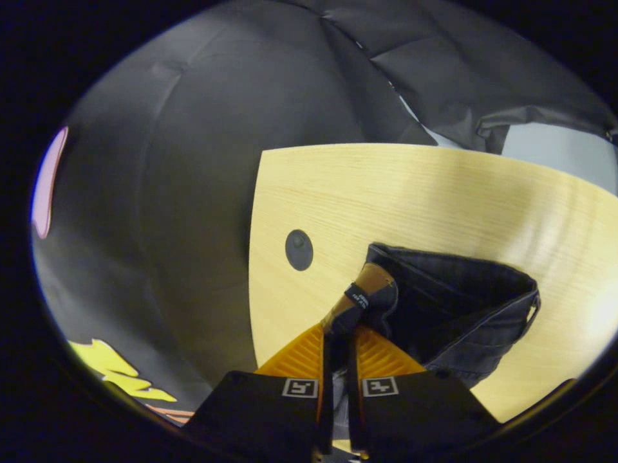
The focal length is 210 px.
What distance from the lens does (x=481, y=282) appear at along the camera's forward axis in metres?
0.10

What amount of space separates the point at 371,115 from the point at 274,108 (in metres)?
0.25

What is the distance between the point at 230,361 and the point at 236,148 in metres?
0.49

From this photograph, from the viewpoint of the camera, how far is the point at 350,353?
3.47 inches

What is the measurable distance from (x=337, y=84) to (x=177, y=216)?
1.264 feet

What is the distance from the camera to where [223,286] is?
0.32 meters

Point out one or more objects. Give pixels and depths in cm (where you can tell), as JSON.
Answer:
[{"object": "waist", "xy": [464, 303]}, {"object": "black booth cloth", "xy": [181, 193], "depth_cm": 24.2}, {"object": "table", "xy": [438, 193], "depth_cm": 12.2}]

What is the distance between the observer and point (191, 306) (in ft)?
0.95

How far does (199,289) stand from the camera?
29.5cm

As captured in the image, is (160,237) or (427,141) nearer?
(160,237)

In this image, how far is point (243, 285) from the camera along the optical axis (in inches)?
13.85

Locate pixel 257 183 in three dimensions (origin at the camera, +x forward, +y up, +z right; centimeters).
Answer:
(30.9, 8.4, -8.2)

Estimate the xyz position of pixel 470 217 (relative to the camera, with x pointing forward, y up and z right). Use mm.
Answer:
(106, 11, 105)

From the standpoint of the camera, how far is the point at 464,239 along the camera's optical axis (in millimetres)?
110

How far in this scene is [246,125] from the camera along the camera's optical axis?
0.865ft

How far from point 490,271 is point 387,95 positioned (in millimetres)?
523

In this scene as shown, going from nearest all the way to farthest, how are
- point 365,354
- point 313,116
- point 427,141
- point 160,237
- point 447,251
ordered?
point 365,354 < point 447,251 < point 160,237 < point 313,116 < point 427,141

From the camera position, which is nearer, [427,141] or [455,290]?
[455,290]
